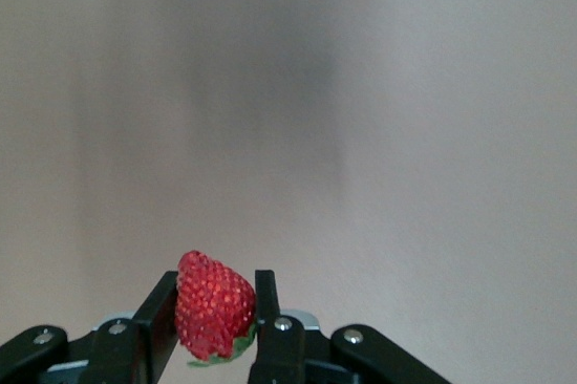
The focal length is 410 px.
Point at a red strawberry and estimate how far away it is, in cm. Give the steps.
Position in the image: (216, 299)
Endpoints: (212, 362), (218, 262)
Size in pixels = √((218 - 212)² + (362 - 262)²) = 100 px
Actual size ≈ 3.1 cm
Distance from the camera = focal length × actual size / size in pixels = 410 × 3.1 / 100 = 12.7 cm
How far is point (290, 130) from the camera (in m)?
0.29
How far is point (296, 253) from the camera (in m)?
0.28
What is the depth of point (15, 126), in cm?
33.6
